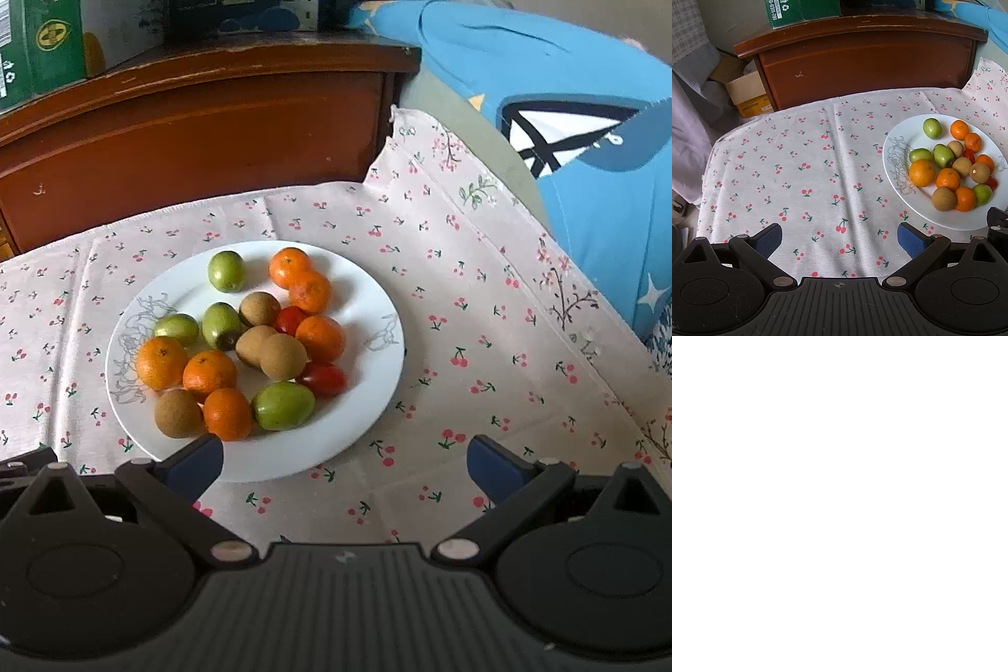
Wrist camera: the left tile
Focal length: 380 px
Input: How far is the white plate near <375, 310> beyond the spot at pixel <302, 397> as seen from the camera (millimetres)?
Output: 65mm
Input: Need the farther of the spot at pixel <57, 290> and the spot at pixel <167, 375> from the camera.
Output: The spot at pixel <57, 290>
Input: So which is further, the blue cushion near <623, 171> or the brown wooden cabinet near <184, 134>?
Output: The brown wooden cabinet
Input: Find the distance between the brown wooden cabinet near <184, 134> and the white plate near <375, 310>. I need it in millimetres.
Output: 255mm
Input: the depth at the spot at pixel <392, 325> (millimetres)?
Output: 264mm
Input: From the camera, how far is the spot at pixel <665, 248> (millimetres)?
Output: 148mm
